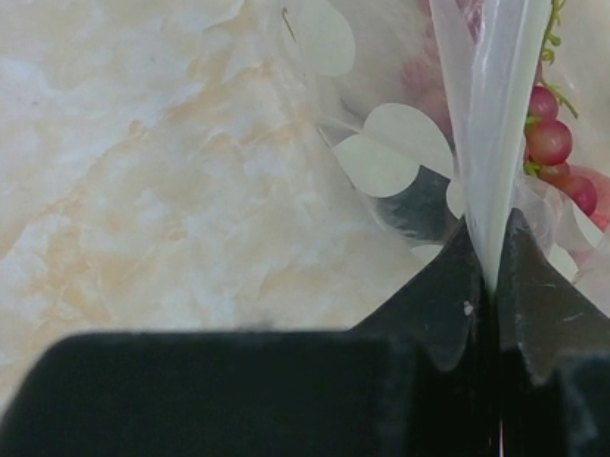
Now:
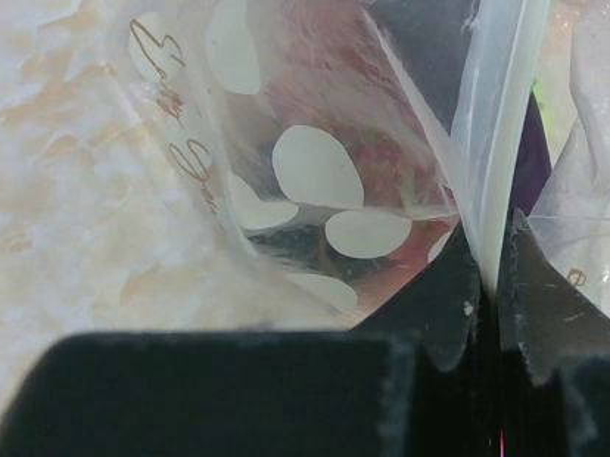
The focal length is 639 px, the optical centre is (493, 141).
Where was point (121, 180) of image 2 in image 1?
[266, 179]
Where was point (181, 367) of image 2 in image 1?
on the gripper
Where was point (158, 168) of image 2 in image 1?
[299, 170]
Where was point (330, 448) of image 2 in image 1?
on the gripper
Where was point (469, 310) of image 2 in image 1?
on the gripper
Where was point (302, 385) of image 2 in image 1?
on the gripper
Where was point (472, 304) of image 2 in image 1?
on the gripper
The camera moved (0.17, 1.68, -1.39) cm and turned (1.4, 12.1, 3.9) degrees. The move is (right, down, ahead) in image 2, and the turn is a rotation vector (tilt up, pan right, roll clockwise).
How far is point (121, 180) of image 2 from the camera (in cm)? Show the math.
In image 1: (266, 179)
Lens distortion: small
Corrected for the turn = (266, 179) rotated by (-1.4, -12.1, -3.9) degrees = (103, 222)
Shift in y = 222 - 180 = 42 px
Pixels from centre = 222 - 141 = 81 px
Depth = (focal length * move down - pixels from centre * move ahead) / shift = (639 * 1.68 - 81 * (-1.39)) / 42 = (1073.52 - (-112.59)) / 42 = 1186.11 / 42 = 28.2 cm
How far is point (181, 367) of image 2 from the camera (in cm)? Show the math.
In image 1: it moves with the camera, so can't triangulate
Depth ≈ 3.3 cm
